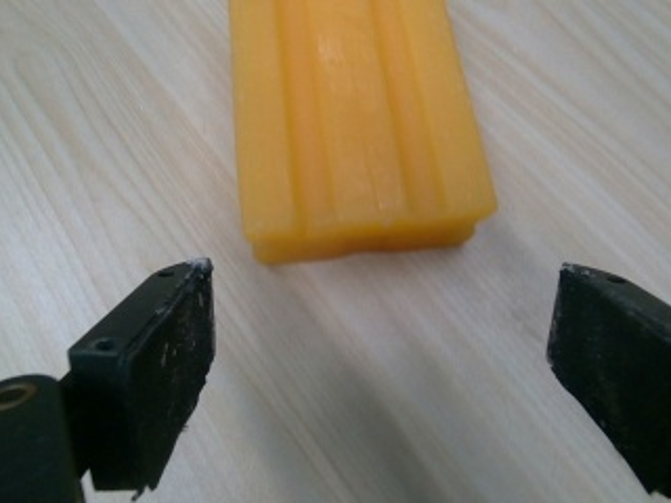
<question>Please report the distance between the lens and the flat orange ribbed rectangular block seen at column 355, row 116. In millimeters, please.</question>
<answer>around 134 millimeters</answer>
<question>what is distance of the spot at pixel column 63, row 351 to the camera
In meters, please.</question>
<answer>around 0.140 meters</answer>
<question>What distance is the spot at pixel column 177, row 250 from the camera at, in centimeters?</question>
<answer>around 15.1 centimeters</answer>
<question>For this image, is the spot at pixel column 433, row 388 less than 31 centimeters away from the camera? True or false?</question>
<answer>true</answer>
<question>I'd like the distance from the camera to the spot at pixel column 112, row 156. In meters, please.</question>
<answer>around 0.160 meters</answer>
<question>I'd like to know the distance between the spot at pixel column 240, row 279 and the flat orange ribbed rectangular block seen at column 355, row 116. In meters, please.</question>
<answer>around 0.063 meters</answer>
